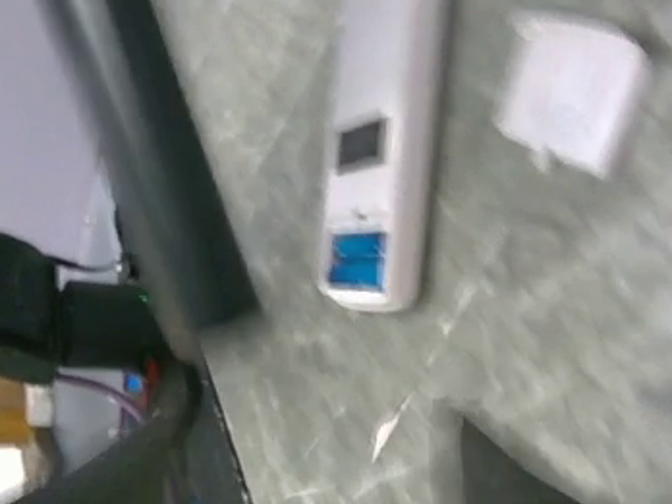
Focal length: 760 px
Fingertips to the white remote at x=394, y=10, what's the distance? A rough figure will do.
It measures 7 in.
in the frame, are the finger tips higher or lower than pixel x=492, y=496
In the frame, the finger tips appear higher than pixel x=492, y=496.
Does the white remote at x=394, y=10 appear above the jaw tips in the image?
Yes.
